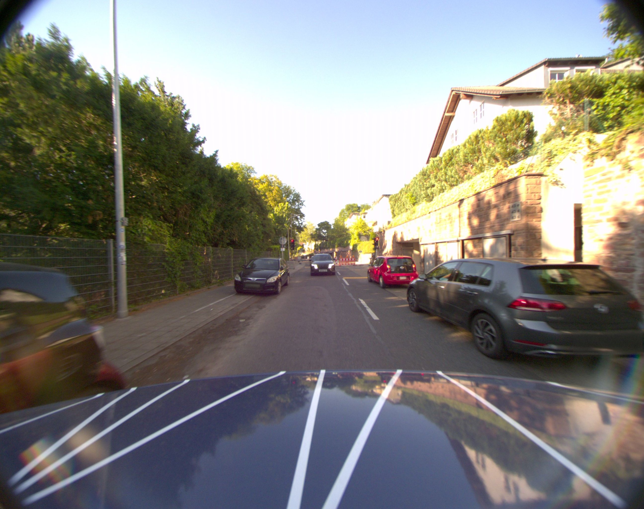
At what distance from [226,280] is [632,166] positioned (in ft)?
46.7

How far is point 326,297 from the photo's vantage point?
28.7 feet

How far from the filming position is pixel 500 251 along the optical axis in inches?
313

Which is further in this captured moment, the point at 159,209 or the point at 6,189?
the point at 159,209

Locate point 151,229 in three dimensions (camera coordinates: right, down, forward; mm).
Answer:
(-5331, -845, 7040)

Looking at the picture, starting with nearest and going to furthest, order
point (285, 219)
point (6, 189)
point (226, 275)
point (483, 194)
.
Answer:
point (6, 189)
point (483, 194)
point (226, 275)
point (285, 219)

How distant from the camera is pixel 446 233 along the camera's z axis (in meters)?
11.6

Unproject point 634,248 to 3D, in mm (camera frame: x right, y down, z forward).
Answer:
(6257, -165, 4543)

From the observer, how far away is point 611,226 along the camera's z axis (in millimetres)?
4904

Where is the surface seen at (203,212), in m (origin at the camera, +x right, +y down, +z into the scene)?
(-4.81, -1.78, 9.06)

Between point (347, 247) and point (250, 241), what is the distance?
134 ft

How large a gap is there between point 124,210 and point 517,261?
466 inches

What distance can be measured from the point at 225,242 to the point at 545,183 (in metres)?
13.4

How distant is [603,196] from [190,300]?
12.0 metres

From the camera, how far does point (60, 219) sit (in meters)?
5.04

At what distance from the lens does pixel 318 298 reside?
27.9ft

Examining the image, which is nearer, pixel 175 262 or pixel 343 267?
pixel 175 262

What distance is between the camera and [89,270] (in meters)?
5.51

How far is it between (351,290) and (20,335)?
936 cm

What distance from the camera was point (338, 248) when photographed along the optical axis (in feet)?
216

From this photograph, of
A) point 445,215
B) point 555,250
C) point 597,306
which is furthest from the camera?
point 445,215

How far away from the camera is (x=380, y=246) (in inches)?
989

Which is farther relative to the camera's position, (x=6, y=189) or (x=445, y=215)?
(x=445, y=215)
